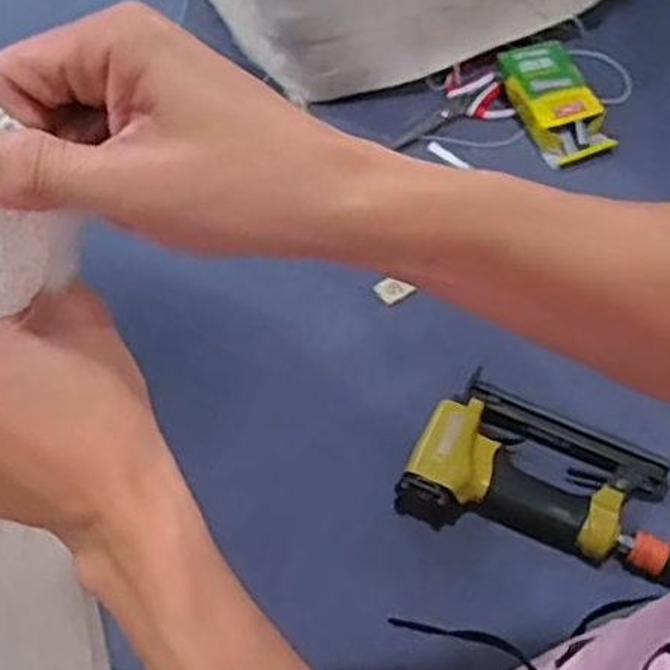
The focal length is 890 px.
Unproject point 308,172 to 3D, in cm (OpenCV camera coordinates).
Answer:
(-0.9, -5.0, 27.6)

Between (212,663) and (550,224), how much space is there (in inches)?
7.60

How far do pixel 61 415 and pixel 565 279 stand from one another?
0.183 meters

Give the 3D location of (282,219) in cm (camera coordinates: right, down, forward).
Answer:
(-1.6, -3.6, 27.4)

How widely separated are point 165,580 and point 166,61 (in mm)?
174

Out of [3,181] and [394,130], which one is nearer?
[3,181]

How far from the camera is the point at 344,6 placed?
2.938 feet

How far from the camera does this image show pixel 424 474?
723 millimetres

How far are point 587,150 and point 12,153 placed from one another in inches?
30.84

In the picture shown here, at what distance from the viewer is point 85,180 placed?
25.7cm

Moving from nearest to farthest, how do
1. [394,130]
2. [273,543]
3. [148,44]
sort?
1. [148,44]
2. [273,543]
3. [394,130]

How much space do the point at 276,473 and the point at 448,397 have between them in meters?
0.164

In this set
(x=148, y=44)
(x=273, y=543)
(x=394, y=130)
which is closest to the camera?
(x=148, y=44)

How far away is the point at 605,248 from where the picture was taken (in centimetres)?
32.3

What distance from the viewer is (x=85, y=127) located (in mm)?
282

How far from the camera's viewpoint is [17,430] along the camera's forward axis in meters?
0.294

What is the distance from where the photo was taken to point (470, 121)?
0.964 m

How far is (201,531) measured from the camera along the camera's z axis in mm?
324

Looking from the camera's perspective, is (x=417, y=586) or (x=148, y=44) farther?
(x=417, y=586)

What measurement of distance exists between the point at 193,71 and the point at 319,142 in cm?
4.4

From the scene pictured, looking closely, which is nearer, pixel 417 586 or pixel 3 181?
pixel 3 181

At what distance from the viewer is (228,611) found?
31.9 centimetres

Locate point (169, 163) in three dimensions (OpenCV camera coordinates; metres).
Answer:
(-0.049, -0.050, 0.259)
